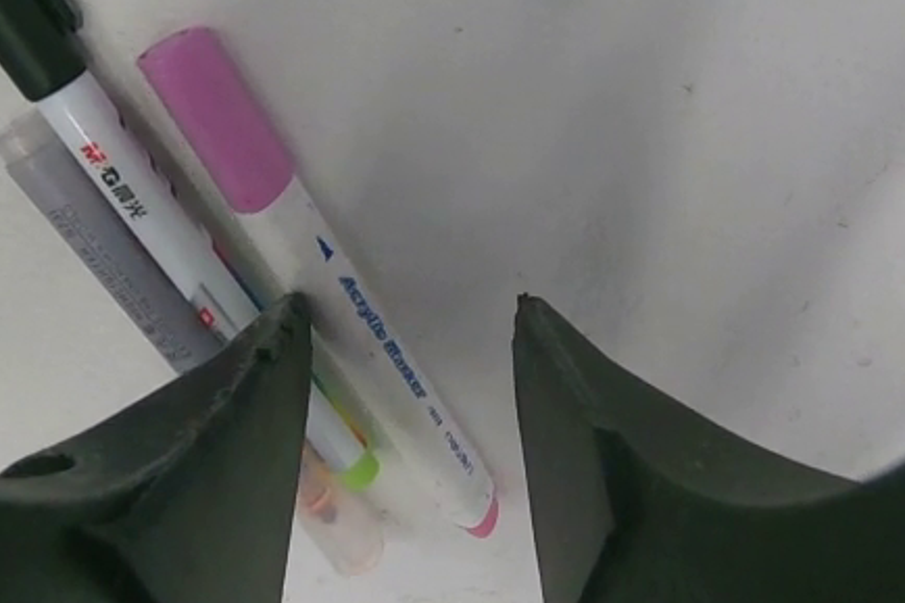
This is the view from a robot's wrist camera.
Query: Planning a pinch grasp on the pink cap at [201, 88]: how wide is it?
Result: 0.013m
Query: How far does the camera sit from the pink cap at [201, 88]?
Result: 0.131m
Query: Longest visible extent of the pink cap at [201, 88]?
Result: 0.031m
